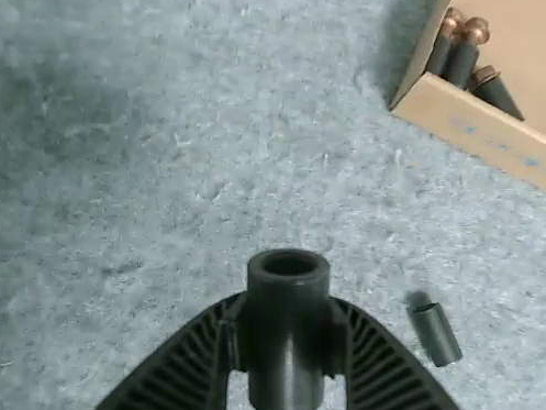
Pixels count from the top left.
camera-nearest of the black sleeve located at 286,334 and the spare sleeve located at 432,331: black sleeve
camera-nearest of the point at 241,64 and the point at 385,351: point at 385,351
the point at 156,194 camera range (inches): 11.5
